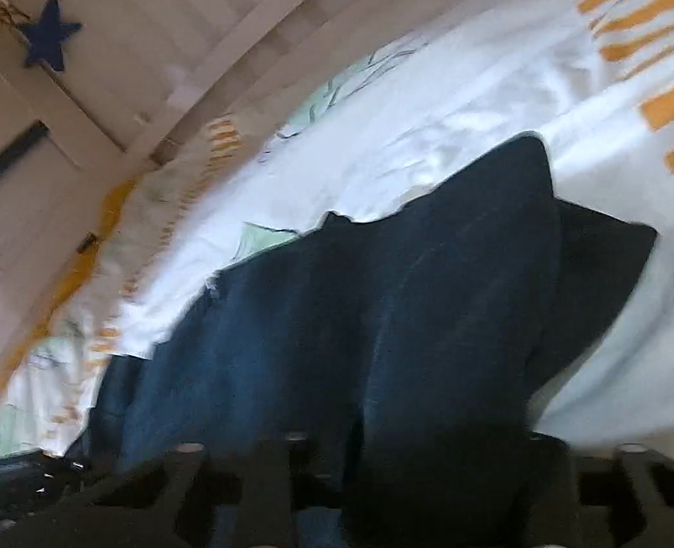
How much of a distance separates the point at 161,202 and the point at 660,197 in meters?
1.081

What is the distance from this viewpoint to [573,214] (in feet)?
0.461

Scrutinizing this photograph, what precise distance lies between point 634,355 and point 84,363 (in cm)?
84.8

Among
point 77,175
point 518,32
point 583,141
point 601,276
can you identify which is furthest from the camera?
point 77,175

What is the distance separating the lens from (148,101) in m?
1.271

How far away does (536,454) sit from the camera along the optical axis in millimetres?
82

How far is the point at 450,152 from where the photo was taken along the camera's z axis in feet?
0.954

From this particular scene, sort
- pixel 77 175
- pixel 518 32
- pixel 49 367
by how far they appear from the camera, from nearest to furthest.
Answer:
pixel 518 32 < pixel 49 367 < pixel 77 175

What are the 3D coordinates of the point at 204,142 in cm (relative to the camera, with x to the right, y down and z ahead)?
(-33.7, -32.9, 116.4)

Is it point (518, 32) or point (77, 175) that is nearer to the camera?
point (518, 32)

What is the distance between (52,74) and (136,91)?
34.0 centimetres

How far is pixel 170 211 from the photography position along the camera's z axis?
102.6 cm

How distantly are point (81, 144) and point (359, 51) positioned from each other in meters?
0.987

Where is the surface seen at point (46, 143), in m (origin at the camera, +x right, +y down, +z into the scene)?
(-0.879, -0.393, 1.232)

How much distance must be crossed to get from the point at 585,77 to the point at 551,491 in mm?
248

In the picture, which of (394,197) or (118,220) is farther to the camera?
(118,220)

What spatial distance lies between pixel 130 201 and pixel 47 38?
0.600 metres

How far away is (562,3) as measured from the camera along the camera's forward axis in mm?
327

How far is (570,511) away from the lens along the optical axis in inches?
2.39

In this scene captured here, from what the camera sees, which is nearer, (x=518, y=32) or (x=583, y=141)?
(x=583, y=141)

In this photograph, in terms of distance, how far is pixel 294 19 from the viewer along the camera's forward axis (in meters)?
1.012

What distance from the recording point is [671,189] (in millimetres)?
139

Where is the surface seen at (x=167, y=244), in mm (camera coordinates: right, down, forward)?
(-311, -56, 853)
